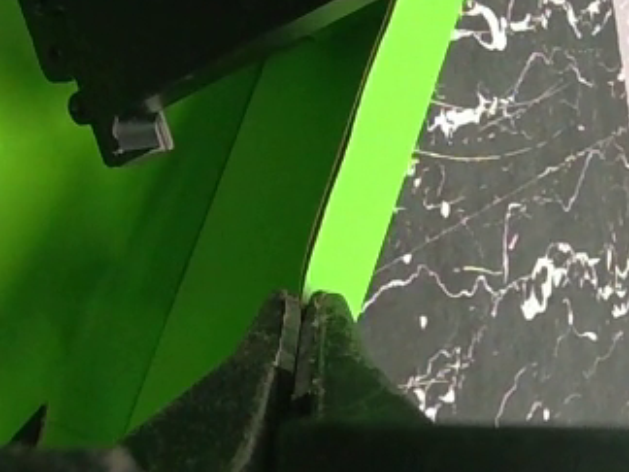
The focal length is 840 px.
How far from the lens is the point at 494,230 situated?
38.1 cm

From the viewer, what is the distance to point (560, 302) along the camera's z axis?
0.44m

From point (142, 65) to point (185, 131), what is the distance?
59 millimetres

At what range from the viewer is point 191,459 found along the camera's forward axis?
7.6cm

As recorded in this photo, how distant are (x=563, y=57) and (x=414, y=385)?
0.23 metres

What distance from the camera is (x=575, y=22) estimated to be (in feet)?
1.54

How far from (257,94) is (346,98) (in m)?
0.03

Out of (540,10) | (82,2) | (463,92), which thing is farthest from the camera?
(540,10)

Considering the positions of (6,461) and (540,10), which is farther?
(540,10)

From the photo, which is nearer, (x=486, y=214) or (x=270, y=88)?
(x=270, y=88)

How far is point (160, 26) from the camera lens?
0.13 meters

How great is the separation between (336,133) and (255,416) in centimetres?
8.4

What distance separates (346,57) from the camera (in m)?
0.17

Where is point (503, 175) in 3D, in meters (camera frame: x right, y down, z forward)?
(0.089, -0.028, 0.390)

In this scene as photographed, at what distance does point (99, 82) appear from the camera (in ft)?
0.45

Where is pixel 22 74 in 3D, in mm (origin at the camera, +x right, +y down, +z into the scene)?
(-65, -36, 189)

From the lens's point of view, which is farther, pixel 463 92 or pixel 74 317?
pixel 463 92

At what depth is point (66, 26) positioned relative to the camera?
0.14 metres

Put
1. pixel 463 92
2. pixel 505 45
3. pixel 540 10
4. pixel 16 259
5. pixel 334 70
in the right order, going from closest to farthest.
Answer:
pixel 334 70 → pixel 16 259 → pixel 463 92 → pixel 505 45 → pixel 540 10

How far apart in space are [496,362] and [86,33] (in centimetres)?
28.3

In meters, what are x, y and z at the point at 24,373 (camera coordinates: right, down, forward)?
(-0.064, 0.031, 0.191)

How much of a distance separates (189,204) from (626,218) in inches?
15.84

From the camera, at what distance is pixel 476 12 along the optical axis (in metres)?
0.38
